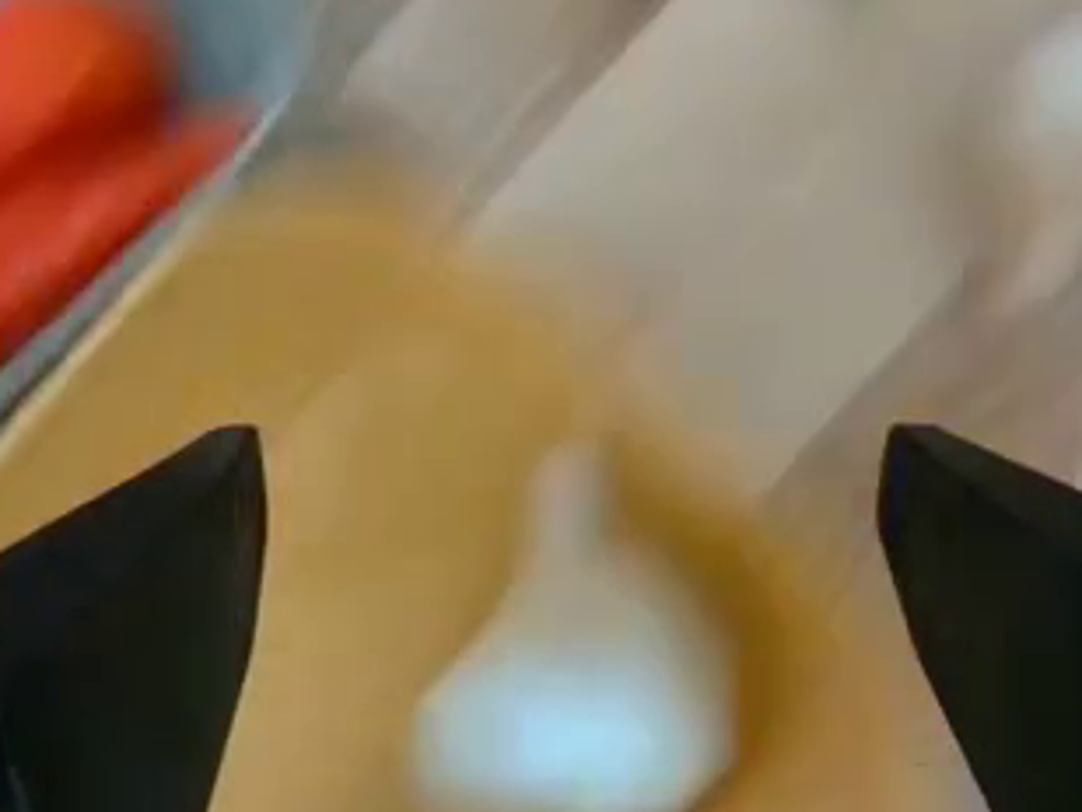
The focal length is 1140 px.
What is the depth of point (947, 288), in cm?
25.0
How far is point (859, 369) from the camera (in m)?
0.25
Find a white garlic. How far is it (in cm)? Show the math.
Location: (572, 733)
Edge pixels: (491, 618), (730, 736)
Size in pixels = √((730 − 491)² + (736 − 618)²) = 267 px
True size ≈ 5.8 cm
Depth = focal length × true size ÷ size in pixels = 1140 × 5.8 ÷ 267 = 24.8 cm
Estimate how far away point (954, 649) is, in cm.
9.3
